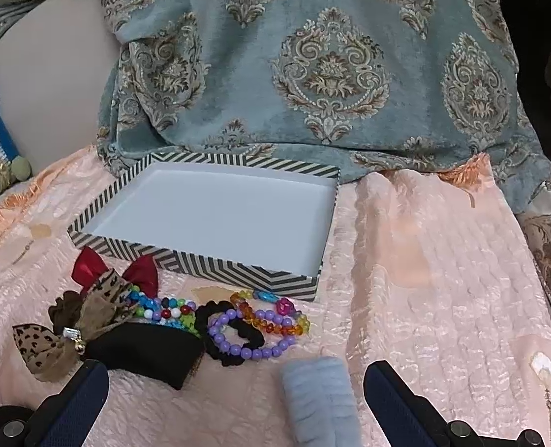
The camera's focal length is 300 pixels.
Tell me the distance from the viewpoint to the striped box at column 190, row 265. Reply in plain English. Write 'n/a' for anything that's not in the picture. 0.306 metres, roughly.
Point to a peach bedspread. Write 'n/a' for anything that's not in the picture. column 401, row 302
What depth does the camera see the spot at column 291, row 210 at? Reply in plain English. Maybe 0.415 metres.
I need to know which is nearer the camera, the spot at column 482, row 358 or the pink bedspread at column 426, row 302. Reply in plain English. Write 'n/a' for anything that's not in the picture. The spot at column 482, row 358 is in front.
